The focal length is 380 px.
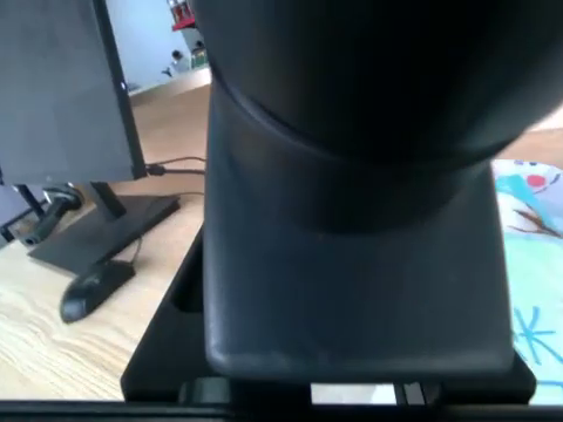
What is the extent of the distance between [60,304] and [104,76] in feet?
0.836

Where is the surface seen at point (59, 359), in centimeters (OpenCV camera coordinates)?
(-21.6, 14.4, 36.6)

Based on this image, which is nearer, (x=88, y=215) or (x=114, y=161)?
(x=114, y=161)

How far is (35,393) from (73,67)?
1.115 feet

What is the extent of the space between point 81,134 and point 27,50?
15.1cm

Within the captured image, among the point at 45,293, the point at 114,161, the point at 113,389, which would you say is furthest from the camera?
the point at 45,293

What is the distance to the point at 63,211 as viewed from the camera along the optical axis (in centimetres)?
77.2

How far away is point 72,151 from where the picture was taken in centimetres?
49.2

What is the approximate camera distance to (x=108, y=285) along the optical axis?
43.6 centimetres

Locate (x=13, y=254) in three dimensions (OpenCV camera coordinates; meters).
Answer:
(-0.487, 0.080, 0.684)

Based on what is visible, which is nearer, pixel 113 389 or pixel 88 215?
pixel 113 389

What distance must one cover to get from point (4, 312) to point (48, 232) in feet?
0.843

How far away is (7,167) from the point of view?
2.238ft

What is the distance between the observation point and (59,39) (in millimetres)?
433

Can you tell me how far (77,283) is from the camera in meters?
0.435

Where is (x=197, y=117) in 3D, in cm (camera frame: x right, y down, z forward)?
(-13.8, -15.3, 62.9)

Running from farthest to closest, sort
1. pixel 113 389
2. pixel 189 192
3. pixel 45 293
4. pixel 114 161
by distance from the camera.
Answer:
pixel 189 192 > pixel 45 293 > pixel 114 161 > pixel 113 389

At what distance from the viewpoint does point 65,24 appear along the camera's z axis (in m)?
0.414

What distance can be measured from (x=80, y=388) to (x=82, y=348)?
0.184ft

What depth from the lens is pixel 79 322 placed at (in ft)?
1.350

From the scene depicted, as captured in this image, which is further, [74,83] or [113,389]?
[74,83]

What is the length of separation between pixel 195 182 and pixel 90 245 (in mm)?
194

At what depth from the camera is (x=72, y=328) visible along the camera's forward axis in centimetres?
40.4
